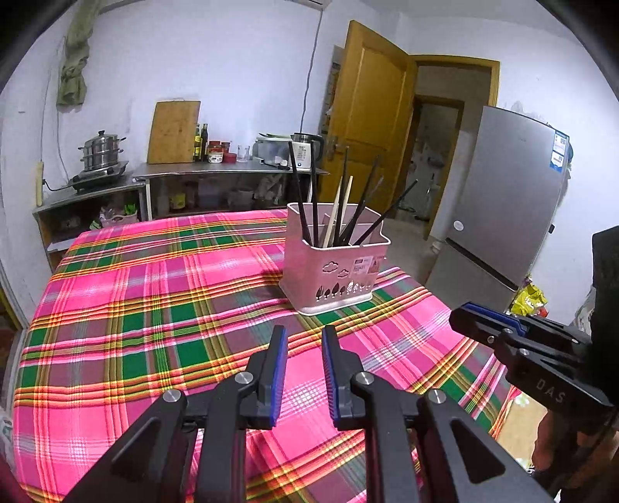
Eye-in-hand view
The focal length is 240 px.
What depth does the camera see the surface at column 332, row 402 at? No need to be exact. Approximately 7 centimetres.
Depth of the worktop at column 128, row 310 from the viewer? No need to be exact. Roughly 28 centimetres.
